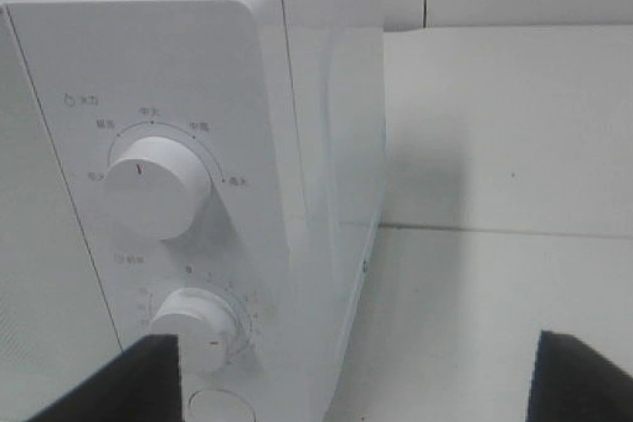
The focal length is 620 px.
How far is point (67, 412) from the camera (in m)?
0.086
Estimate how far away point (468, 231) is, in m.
0.539
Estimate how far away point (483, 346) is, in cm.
41.9
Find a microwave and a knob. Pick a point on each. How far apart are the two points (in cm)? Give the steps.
Microwave: pixel (170, 106), depth ≈ 23.2 cm
Knob: pixel (159, 185), depth ≈ 23.3 cm
Offset in the image plane ≈ 3.0 cm
Depth offset = 23.3 - 23.2 = 0.1 cm
Straight-line distance = √(offset in the image plane² + depth offset²) = √(3.0² + 0.1²) = 3.0 cm
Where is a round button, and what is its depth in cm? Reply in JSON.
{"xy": [217, 410], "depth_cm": 32.0}
